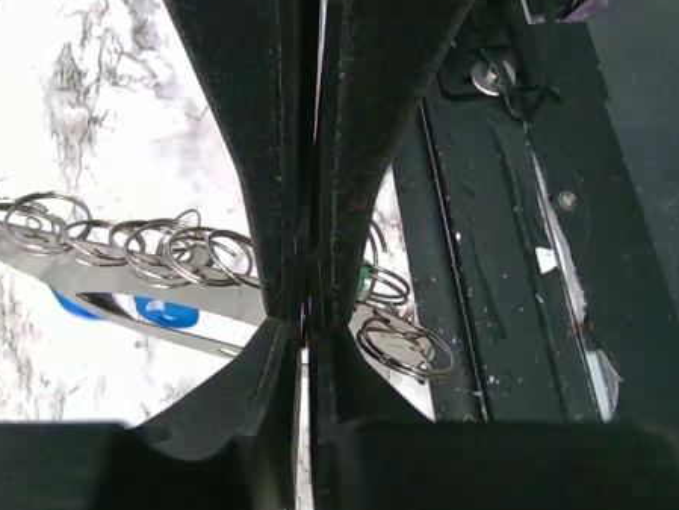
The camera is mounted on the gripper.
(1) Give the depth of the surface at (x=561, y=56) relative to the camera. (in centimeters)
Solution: Roughly 41.1 cm.
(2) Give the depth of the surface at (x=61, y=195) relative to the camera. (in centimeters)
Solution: Roughly 35.4 cm.
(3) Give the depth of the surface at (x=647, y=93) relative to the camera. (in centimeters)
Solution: Roughly 40.5 cm.
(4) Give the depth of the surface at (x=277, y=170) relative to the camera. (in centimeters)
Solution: Roughly 9.0 cm.
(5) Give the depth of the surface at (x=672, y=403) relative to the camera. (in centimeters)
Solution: Roughly 33.6 cm.
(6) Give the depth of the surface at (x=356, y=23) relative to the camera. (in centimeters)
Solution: Roughly 7.0 cm.
